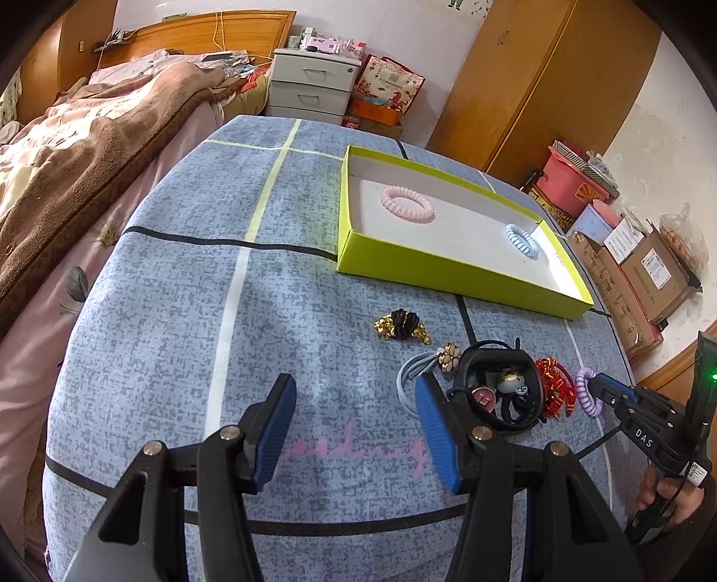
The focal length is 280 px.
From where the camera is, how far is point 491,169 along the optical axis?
0.951 meters

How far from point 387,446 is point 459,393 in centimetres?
4.7

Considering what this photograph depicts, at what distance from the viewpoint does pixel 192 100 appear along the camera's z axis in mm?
431

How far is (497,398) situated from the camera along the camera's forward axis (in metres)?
0.155

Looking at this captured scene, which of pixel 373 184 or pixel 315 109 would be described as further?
pixel 315 109

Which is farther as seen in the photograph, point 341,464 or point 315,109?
point 315,109

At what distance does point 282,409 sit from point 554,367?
20.4 cm

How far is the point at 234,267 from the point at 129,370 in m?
0.087

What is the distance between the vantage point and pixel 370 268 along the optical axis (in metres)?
0.174

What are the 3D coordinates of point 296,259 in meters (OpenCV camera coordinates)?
(-0.037, -0.031, 0.172)

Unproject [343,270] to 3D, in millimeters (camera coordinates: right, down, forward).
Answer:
(-7, -24, 176)

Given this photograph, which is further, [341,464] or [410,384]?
[410,384]

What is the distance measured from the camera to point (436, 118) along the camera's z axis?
4.704 ft

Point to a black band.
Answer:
(493, 390)

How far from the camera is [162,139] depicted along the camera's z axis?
380 millimetres

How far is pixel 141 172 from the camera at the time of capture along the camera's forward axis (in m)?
0.349

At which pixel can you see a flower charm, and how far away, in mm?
[449, 356], 153 mm

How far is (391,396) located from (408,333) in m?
0.038

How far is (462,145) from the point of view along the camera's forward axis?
113.0 centimetres
